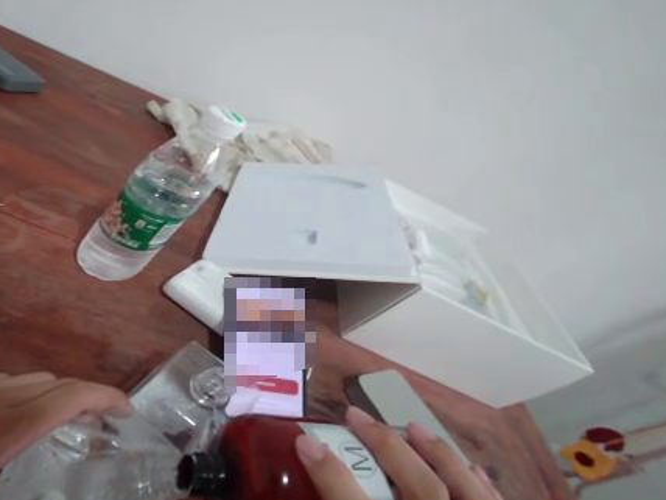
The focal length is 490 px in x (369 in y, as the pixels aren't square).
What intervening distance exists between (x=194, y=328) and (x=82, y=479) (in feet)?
0.65

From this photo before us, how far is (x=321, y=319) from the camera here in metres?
0.56

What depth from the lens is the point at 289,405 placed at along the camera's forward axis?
40.7 centimetres

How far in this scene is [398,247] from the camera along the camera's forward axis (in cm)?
54.3

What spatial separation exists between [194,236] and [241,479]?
1.173ft

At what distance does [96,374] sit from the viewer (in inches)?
13.32

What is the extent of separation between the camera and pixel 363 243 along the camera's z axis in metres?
0.54

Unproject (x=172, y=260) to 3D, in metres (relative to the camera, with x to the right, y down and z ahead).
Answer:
(-0.164, 0.017, 0.484)

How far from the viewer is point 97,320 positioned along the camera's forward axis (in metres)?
0.37

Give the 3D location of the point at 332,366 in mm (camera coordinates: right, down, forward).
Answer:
(-5, 148, 510)

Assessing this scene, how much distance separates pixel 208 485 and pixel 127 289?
236 millimetres

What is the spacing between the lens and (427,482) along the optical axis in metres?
0.26

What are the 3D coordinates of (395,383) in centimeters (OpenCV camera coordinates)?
(5.1, 16.3, 51.0)

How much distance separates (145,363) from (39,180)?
0.28 meters

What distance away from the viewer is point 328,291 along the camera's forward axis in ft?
2.03

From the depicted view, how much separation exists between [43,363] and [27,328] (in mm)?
37

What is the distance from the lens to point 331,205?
61.0 centimetres
